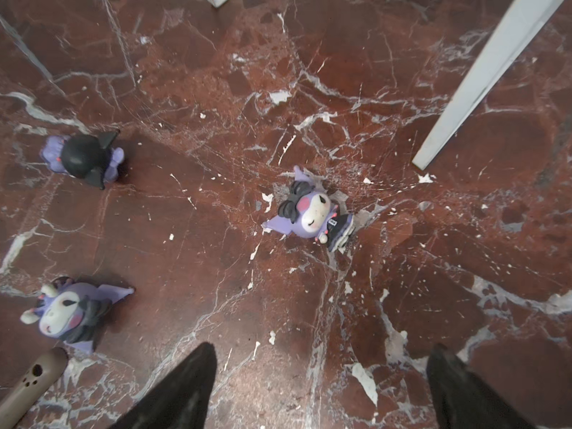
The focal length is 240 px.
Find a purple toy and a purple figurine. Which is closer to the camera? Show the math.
Purple toy: pixel (80, 155), depth ≈ 20.0 cm
Purple figurine: pixel (309, 216), depth ≈ 17.4 cm
Comparison: 17.4 < 20.0
Closer to the camera: purple figurine
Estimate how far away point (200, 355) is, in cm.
8.5
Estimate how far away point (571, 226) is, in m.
0.195
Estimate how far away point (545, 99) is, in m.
0.225
